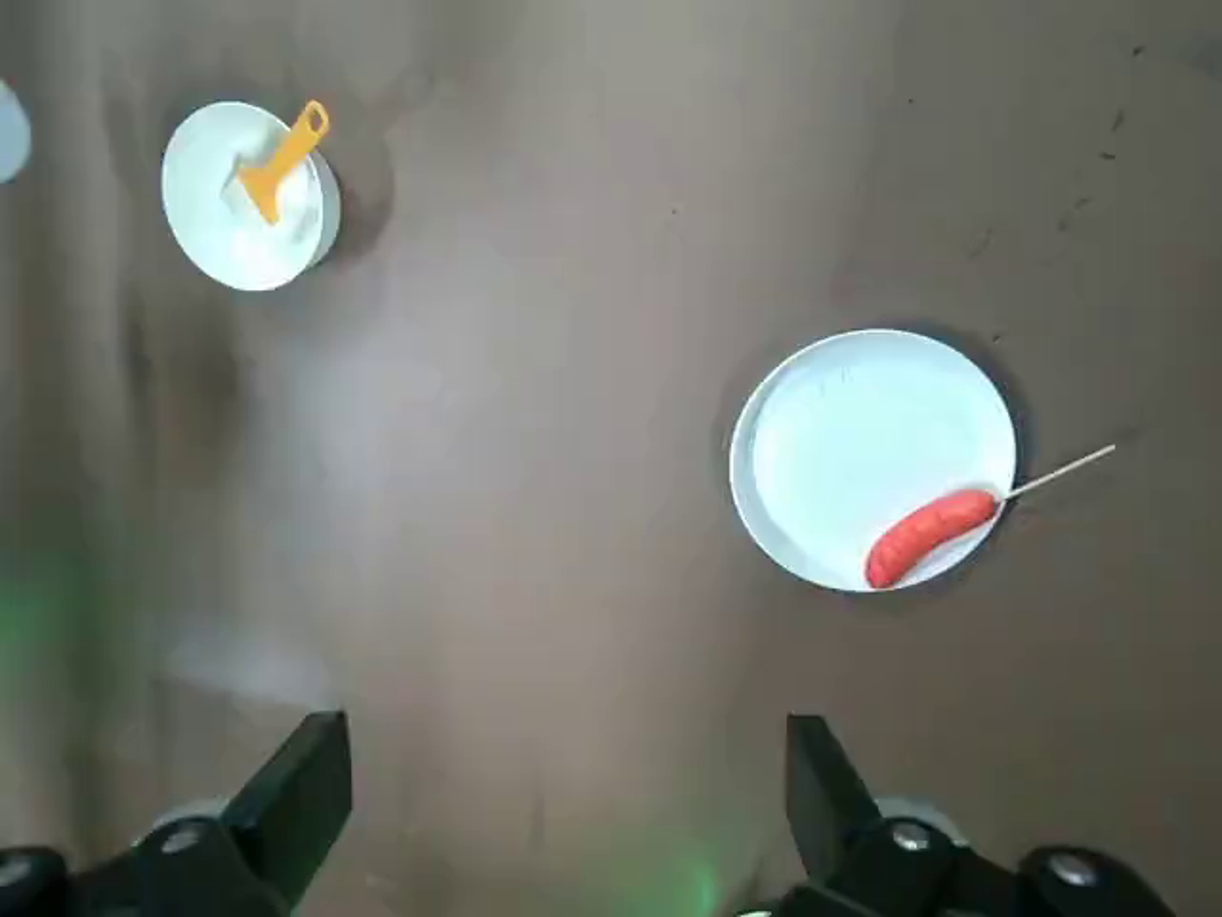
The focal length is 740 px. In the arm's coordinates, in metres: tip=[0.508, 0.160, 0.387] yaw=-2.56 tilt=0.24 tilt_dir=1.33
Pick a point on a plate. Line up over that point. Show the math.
Plate: at (875, 421)
Where the gripper would land: (698, 390)
Offset right in the image ≈ 0.120 m
Offset up in the image ≈ -0.018 m
Image right, in the arm's axes = (cos(yaw), sin(yaw)) = (cos(-2.56), sin(-2.56)) = (-0.836, -0.549)
Image up, in the arm's axes = (-sin(yaw), cos(yaw)) = (0.549, -0.836)
Move = offset right × image right + offset up × image up = 0.120 × (-0.836, -0.549) + (-0.018) × (0.549, -0.836) = (-0.110, -0.051) m
Goal = tip + move = (0.508, 0.160) + (-0.110, -0.051) = (0.398, 0.109) m
Length of the move = √((-0.110)² + (-0.051)²) = 0.121 m
Lined up before the move (within 0.02 m)? 0.121 ≥ 0.02, so no
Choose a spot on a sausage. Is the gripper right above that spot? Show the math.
Sausage: at (961, 511)
Where the gripper would land: (698, 390)
Offset right in the image ≈ 0.175 m
Offset up in the image ≈ -0.071 m
Image right, in the arm's axes = (cos(yaw), sin(yaw)) = (cos(-2.56), sin(-2.56)) = (-0.836, -0.549)
Image up, in the arm's axes = (-sin(yaw), cos(yaw)) = (0.549, -0.836)
Move = offset right × image right + offset up × image up = 0.175 × (-0.836, -0.549) + (-0.071) × (0.549, -0.836) = (-0.185, -0.037) m
Goal = tip + move = (0.508, 0.160) + (-0.185, -0.037) = (0.323, 0.123) m
Length of the move = √((-0.185)² + (-0.037)²) = 0.189 m
Lined up (within 0.02 m)? 0.189 ≥ 0.02, so no
